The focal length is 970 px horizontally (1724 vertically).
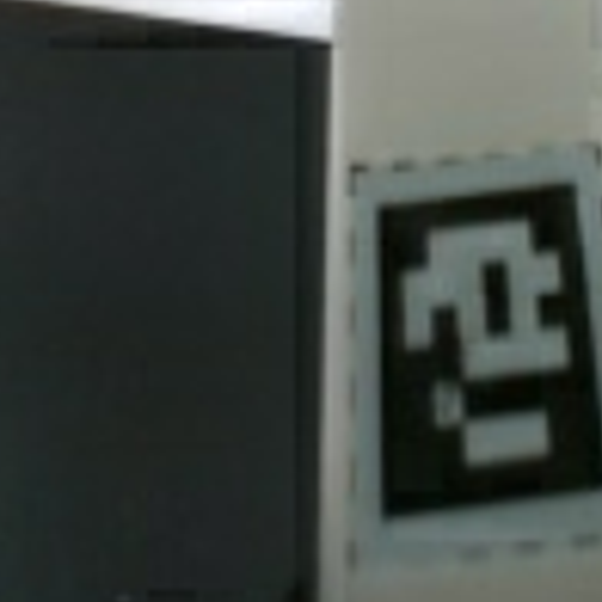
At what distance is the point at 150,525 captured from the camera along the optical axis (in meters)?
0.331

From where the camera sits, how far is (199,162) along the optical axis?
263 millimetres

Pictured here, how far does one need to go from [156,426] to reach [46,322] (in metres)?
0.038

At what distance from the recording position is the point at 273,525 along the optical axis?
32.8 centimetres

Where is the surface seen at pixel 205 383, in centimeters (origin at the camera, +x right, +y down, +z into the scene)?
(-2.8, 1.4, 30.0)

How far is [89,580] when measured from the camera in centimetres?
34.6

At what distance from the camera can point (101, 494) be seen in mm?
325

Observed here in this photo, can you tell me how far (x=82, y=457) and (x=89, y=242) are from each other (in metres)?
0.055

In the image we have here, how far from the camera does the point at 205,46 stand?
247mm

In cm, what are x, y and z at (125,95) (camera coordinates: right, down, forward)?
(-4.4, -3.0, 25.5)

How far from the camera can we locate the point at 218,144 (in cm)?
26.0

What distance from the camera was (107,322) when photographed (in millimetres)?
291

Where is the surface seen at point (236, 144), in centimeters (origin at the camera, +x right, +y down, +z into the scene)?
(-1.7, -2.3, 25.9)

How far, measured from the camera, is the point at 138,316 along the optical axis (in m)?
0.289
